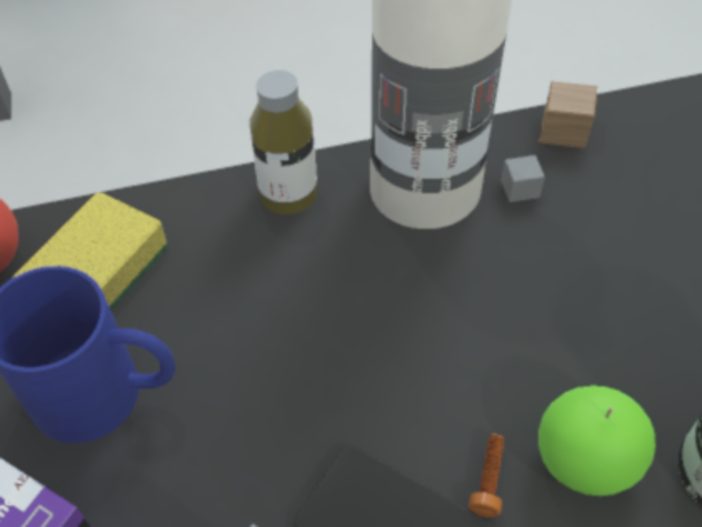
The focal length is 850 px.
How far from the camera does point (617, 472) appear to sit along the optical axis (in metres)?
0.50

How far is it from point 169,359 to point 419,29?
0.26 metres

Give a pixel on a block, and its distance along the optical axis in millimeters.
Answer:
[569,114], 703 millimeters

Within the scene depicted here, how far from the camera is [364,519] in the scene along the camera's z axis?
523mm

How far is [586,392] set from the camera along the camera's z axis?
524mm

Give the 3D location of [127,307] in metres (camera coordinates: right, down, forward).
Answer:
(-0.171, 0.033, 0.635)

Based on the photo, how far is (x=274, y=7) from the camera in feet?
7.37

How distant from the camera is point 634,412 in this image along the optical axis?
1.686 feet

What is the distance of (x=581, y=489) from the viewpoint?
0.52m

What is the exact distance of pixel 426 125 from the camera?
1.951 ft

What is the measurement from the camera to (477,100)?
58.8cm

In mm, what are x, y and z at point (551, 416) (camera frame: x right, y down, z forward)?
(119, 93, 525)
